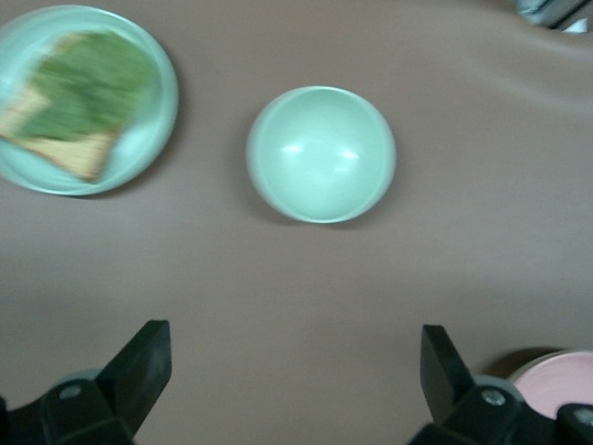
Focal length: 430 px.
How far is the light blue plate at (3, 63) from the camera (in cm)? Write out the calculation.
Physical size ≈ 20.2 cm
Edges: (73, 6), (73, 195)
Size in the image = 195 - 6 = 189 px
Distance from the camera = focal length * physical size / size in the image = 430 * 20.2 / 189 = 46.0 cm
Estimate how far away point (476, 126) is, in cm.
48.1
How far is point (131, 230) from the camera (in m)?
0.440
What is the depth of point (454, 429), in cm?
8.7
